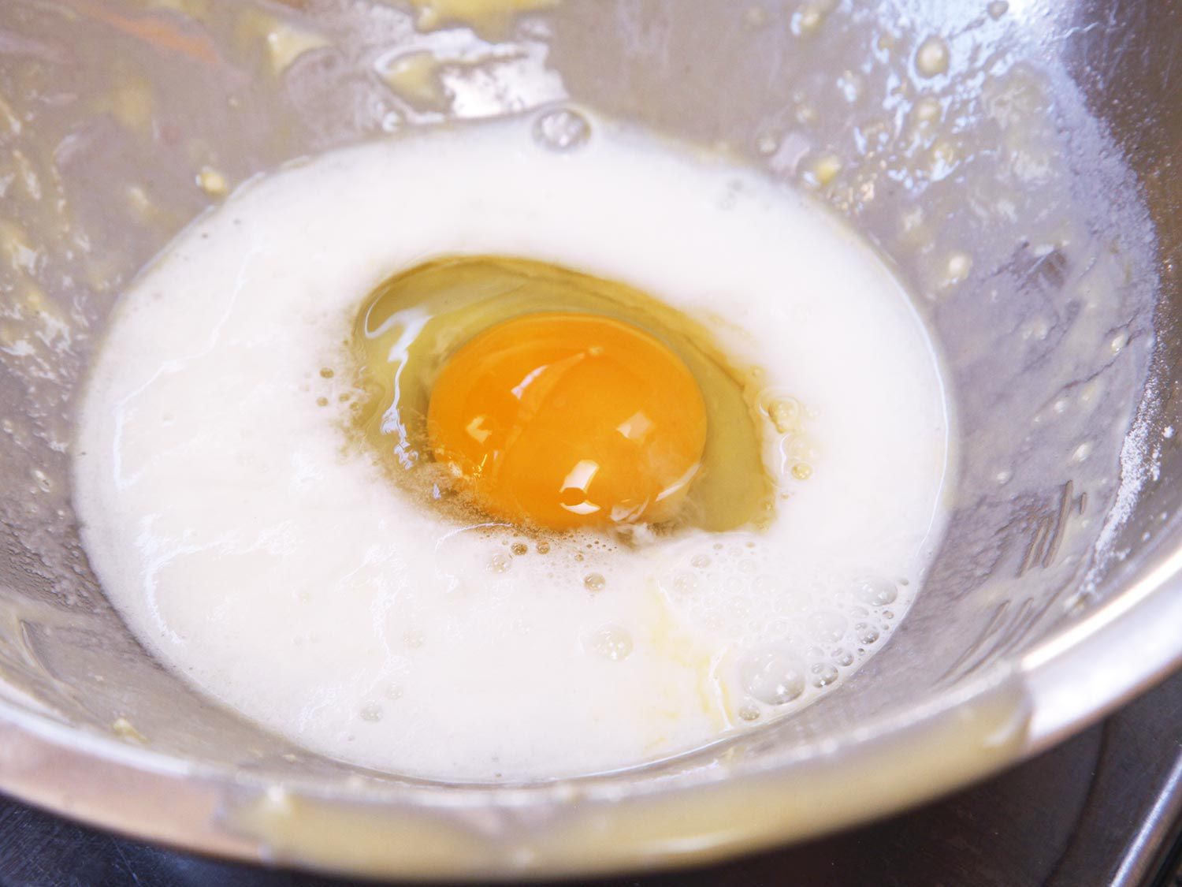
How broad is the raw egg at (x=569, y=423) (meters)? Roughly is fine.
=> About 0.04m.
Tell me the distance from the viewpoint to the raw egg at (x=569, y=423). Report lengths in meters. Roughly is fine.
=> About 0.24m from the camera.
